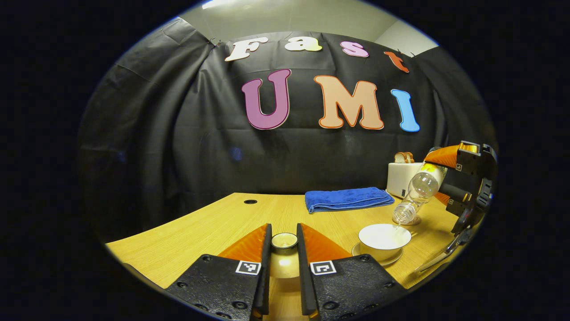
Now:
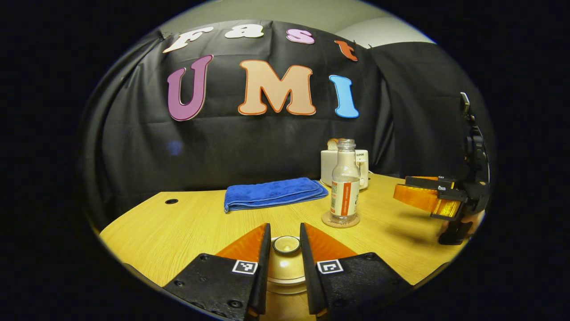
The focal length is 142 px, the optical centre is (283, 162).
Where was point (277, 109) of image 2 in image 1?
[352, 124]
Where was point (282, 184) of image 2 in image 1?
[355, 192]
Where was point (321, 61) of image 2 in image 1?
[381, 75]
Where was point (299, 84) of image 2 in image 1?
[367, 100]
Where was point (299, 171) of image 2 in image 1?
[367, 181]
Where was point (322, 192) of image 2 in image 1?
[390, 199]
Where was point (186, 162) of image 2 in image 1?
[266, 167]
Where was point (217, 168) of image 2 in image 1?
[297, 175]
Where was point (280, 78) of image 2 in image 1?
[351, 94]
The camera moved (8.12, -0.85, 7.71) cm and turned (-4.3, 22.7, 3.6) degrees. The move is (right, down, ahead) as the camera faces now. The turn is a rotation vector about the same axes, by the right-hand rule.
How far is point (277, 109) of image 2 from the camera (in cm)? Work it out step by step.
In image 1: (352, 124)
Lens distortion: too large to triangulate
Depth ≈ 56.2 cm
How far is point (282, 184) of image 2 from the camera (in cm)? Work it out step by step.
In image 1: (355, 192)
Lens distortion: too large to triangulate
Depth ≈ 55.5 cm
